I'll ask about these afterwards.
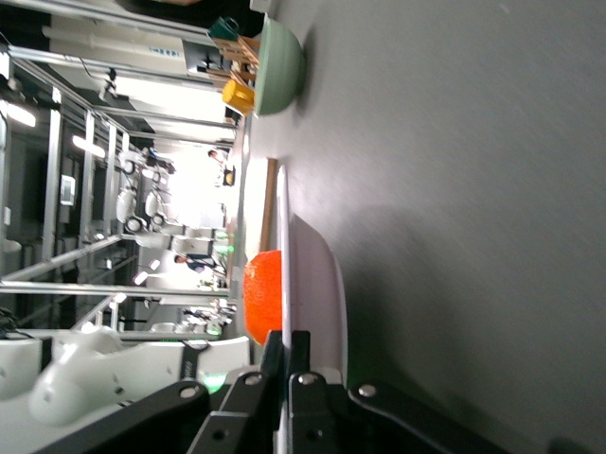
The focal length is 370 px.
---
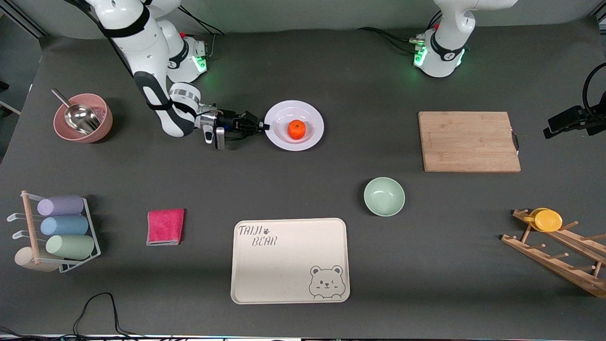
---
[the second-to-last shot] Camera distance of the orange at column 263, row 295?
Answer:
209 millimetres.
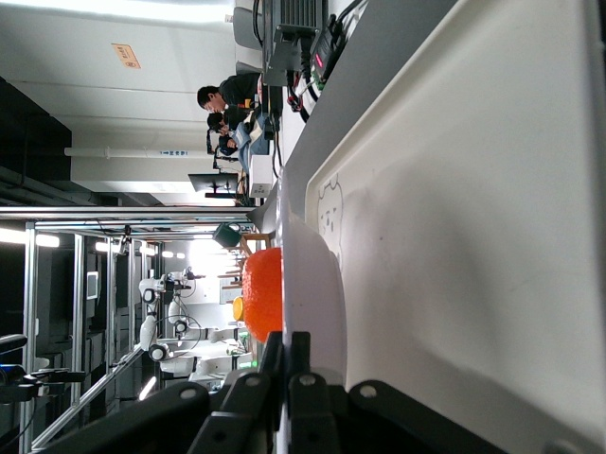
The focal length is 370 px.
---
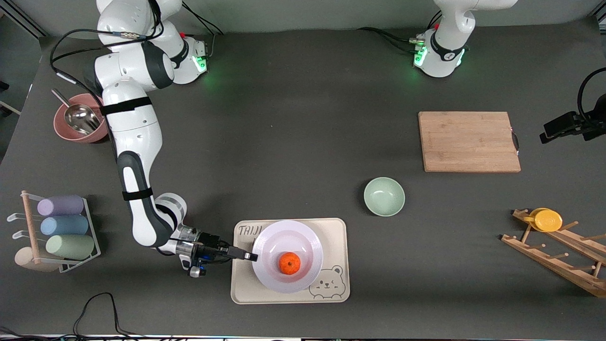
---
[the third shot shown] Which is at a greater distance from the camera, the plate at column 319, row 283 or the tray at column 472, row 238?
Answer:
The plate.
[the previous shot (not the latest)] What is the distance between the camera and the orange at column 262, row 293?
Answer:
211 millimetres.
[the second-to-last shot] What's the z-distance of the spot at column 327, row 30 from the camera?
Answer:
365 millimetres.
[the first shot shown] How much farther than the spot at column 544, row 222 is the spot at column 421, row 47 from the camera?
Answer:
83 millimetres.
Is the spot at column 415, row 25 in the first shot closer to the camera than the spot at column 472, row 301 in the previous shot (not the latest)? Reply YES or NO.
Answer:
NO.
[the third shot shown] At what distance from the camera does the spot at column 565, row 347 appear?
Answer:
102 millimetres.
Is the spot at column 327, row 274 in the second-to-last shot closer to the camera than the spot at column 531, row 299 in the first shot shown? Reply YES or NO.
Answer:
NO.
